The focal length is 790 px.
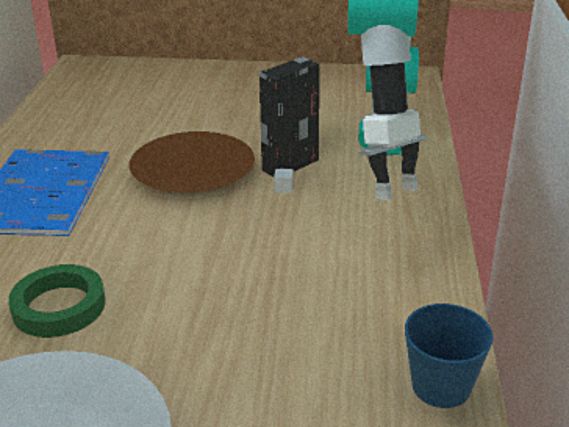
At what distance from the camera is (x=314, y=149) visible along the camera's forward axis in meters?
1.268

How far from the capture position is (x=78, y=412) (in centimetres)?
83.8

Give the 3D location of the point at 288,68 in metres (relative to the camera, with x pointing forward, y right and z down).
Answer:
(1.179, 0.006, -0.218)

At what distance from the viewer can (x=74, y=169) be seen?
1.248m

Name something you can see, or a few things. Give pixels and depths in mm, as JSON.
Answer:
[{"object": "book", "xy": [36, 193], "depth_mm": 1190}, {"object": "box", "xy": [289, 114], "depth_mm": 1195}, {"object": "plate", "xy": [191, 161], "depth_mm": 1279}]

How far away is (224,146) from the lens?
1306 mm

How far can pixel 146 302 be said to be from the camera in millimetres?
991

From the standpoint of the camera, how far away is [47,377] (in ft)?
2.850

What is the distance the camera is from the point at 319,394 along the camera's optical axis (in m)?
0.857

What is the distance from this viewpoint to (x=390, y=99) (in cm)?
94.5

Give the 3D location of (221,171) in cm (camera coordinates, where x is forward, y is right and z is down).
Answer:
(125.3, -9.9, -6.7)
